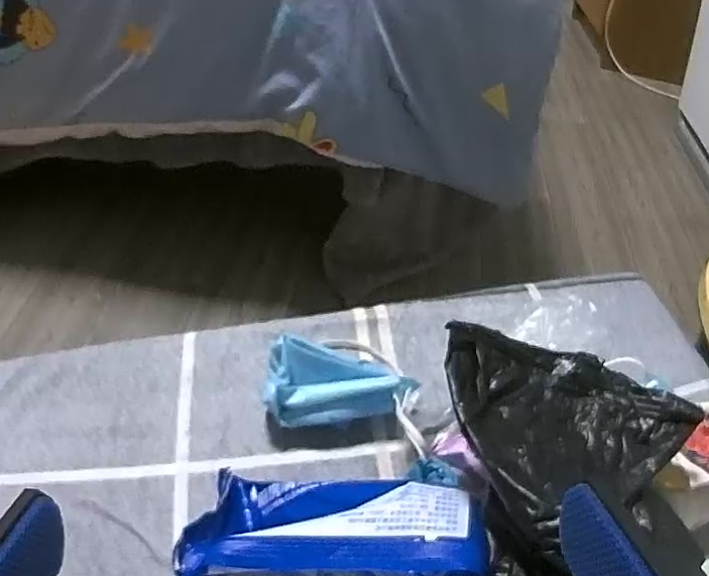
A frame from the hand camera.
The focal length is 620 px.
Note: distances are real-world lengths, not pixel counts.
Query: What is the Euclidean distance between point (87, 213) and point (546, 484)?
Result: 0.844 m
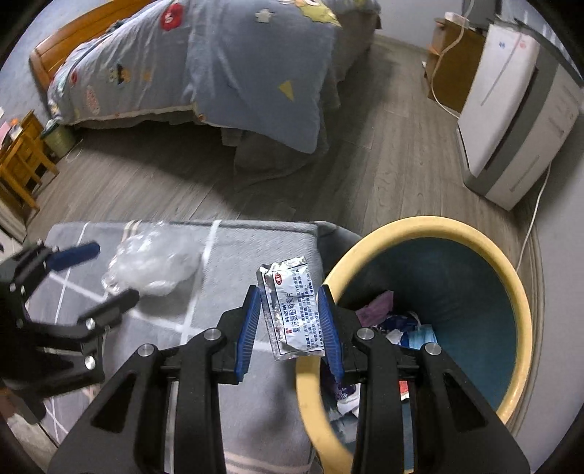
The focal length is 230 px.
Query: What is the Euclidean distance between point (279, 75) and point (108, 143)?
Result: 1.027 m
